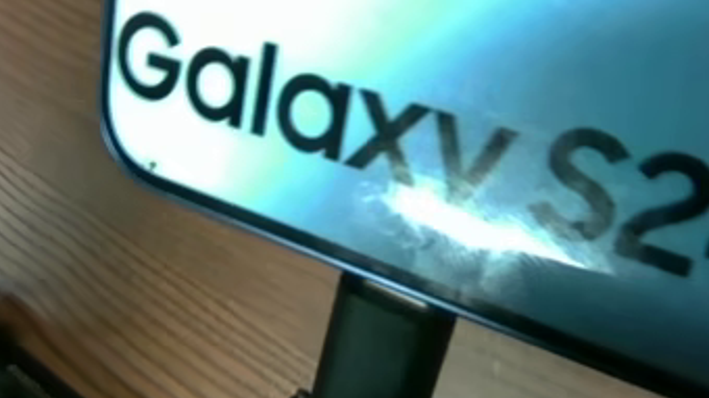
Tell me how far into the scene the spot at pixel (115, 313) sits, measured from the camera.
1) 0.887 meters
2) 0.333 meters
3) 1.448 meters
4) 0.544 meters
2
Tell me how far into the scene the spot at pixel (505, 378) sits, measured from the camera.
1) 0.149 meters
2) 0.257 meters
2
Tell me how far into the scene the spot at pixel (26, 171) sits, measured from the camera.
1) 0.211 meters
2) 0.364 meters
2
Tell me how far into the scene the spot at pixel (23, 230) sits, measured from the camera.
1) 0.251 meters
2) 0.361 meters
2
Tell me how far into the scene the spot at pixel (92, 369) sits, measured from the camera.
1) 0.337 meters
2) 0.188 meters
1
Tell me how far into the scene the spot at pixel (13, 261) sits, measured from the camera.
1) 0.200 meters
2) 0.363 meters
2
